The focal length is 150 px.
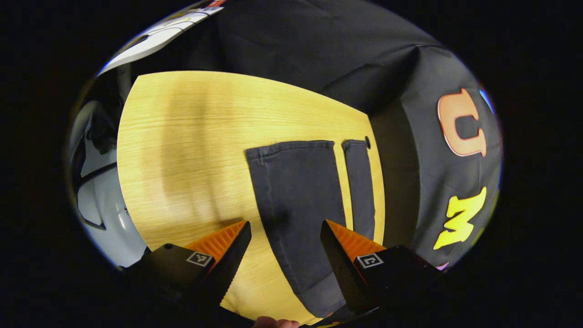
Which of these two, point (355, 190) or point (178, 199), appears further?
point (355, 190)

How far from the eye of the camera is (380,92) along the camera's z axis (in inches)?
19.48

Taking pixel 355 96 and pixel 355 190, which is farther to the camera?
pixel 355 96

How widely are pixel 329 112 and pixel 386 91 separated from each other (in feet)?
1.420

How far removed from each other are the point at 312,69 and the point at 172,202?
65.7 cm

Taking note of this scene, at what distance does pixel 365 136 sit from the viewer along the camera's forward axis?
48.1 cm

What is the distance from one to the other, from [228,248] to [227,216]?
0.206 feet

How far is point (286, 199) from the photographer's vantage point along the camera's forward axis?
0.195 metres

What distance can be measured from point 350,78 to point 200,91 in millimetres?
626

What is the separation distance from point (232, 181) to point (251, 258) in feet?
0.373

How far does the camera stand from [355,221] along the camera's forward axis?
31.3 centimetres

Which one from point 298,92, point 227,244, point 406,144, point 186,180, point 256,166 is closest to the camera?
point 227,244

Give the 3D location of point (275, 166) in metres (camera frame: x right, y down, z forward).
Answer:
(-0.021, 0.000, 0.193)

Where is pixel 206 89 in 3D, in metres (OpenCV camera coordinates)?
(-0.110, -0.115, 0.140)

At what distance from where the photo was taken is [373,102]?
1.798 ft

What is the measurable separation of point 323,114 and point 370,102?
45.0 centimetres

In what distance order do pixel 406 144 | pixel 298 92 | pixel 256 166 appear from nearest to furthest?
pixel 256 166 → pixel 298 92 → pixel 406 144

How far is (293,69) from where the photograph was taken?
0.484 m

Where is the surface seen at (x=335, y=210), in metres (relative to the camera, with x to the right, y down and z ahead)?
(0.086, 0.096, 0.265)

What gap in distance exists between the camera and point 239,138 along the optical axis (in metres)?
0.168

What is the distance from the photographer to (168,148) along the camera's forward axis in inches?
4.26

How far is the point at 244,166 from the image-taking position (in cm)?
16.6

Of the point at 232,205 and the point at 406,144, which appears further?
the point at 406,144
